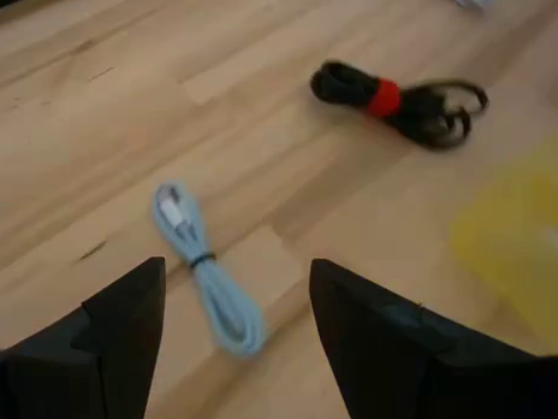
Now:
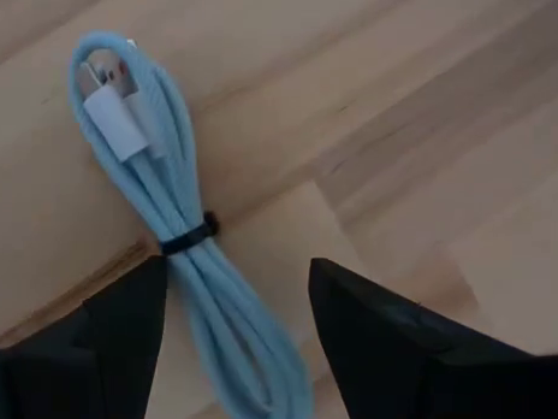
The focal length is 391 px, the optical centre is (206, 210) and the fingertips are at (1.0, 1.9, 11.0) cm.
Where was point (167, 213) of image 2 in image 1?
[193, 247]
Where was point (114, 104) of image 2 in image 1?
[172, 204]
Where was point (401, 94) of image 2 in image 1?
[303, 185]
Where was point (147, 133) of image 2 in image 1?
[183, 214]
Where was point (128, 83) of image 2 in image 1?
[177, 197]
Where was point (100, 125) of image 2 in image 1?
[165, 213]
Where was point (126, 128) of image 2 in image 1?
[176, 213]
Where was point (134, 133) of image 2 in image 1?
[179, 215]
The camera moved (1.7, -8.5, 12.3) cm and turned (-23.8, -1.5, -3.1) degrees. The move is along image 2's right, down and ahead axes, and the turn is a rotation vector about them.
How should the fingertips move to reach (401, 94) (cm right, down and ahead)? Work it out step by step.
Match in image 1: (303, 185)
Lens distortion: small
Without the rotation = (303, 185) rotated by (23.8, 1.5, 3.1) degrees = (333, 13)
Disparity in y = 13 - 94 = -81 px
Pixels from centre = 13 - 210 = -197 px
Depth = (focal length × move down - pixels from centre × move ahead) / disparity = (391 × (-8.5) - (-197) × 12.3) / (-81) = (-3323.5 - (-2423.1)) / (-81) = -900.4 / (-81) = 11.1 cm
Right of the camera = (x - centre x) × depth / focal length = (401 - 206) × 11.1 / 391 = 5.5 cm
Down from the camera = (y - centre y) × depth / focal length = (94 - 210) × 11.1 / 391 = -3.3 cm
From the fingertips = (right, down, depth) - fingertips = (5.5, -3.3, 11.1) - (1.0, 1.9, 11.0) = (4.5, -5.2, 0.1) cm
Is that point where the fingertips would close? no
